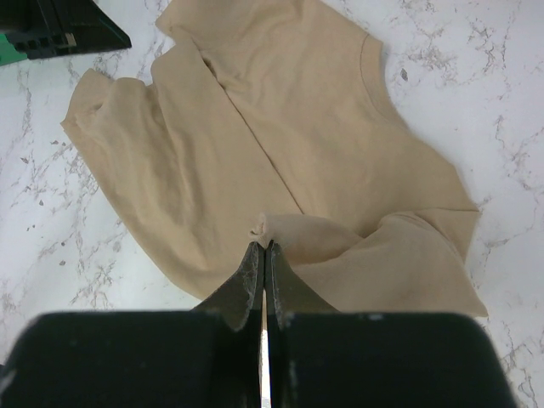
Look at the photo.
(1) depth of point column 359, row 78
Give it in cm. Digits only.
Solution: 32.7
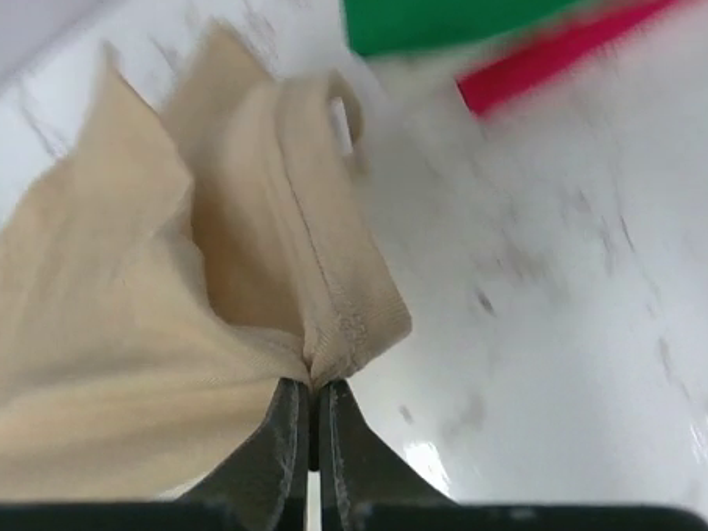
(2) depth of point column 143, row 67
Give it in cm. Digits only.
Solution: 49.0
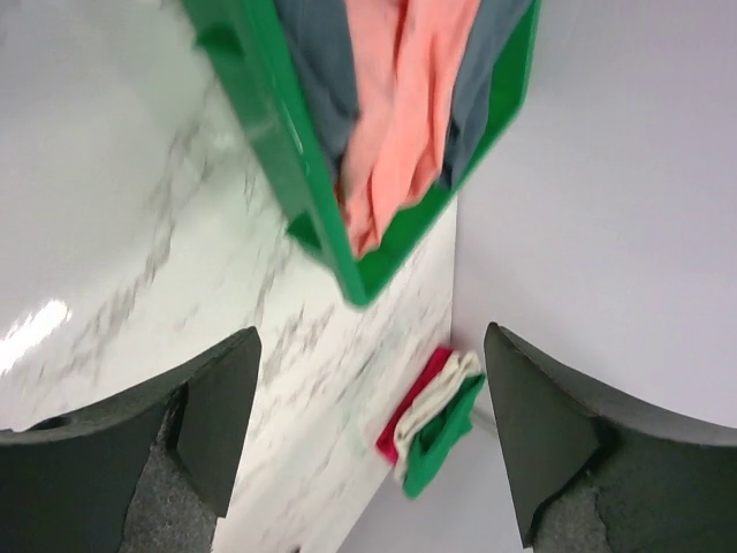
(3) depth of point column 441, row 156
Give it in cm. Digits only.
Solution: 30.9
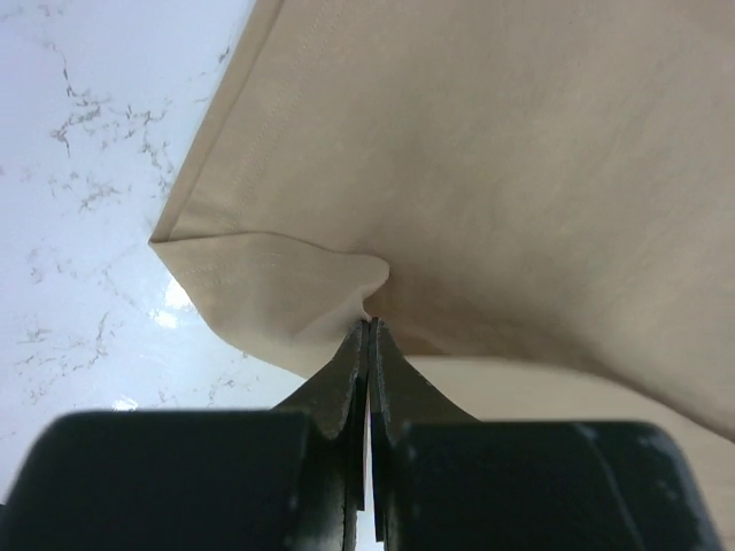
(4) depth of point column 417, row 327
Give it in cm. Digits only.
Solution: 22.9
